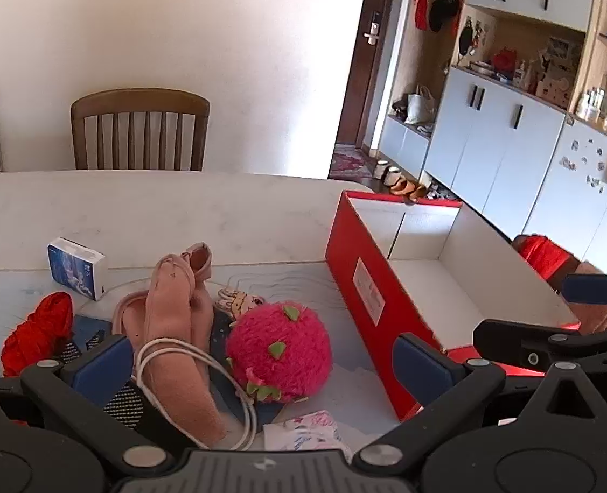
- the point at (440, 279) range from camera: 0.6 m.
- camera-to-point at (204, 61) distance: 1.2 m.
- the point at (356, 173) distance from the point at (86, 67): 2.2 m.
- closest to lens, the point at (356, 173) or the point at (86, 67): The point at (86, 67).
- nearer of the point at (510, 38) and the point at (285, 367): The point at (285, 367).
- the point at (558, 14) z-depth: 1.6 m.
